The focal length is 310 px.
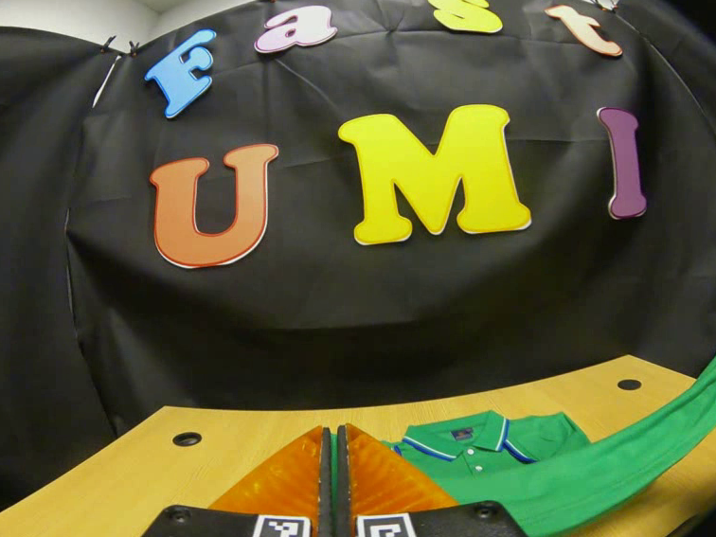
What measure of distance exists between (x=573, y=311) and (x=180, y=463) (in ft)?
2.565

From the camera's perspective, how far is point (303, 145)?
0.530 m

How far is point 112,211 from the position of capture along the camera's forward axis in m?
0.516

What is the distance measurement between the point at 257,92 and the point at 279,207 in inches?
12.84

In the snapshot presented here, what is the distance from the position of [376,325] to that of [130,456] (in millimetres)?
517

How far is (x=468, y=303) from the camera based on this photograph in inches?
19.74

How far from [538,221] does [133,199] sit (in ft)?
2.743

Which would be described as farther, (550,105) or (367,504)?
(550,105)

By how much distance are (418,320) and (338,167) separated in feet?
1.114

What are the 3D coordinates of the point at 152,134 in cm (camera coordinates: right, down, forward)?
(-48.1, -38.2, 53.8)

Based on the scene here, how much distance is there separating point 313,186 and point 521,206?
1.248ft

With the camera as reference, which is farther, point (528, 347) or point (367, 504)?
point (528, 347)

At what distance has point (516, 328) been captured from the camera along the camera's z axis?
19.90 inches

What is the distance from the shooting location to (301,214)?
520 mm

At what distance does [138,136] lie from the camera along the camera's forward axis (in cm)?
53.6

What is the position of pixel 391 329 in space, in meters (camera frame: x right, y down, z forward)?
(0.059, 0.117, 0.509)

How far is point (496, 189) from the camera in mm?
496

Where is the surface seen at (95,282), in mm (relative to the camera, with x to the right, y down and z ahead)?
(-615, 20, 517)

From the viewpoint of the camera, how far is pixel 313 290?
1.681 feet

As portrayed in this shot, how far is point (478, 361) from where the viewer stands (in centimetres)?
50.8

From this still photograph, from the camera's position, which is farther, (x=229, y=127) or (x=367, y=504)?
(x=229, y=127)
